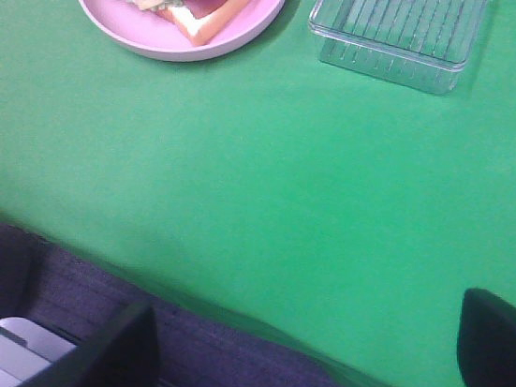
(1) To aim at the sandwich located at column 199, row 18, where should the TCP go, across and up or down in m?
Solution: Left 0.082 metres and up 0.081 metres.
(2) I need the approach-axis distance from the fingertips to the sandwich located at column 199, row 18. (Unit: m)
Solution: Approx. 0.354 metres.
